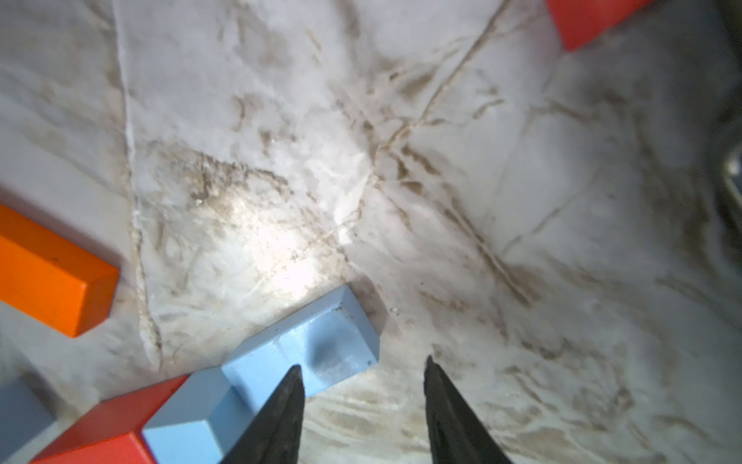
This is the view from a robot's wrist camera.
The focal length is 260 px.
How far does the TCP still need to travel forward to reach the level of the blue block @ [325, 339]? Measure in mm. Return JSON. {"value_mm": 10}
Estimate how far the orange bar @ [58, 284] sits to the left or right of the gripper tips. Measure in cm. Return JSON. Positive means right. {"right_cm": -12.5}
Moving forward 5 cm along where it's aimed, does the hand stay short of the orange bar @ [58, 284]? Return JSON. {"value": false}
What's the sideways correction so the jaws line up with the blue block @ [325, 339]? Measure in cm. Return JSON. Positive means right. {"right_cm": -1.6}
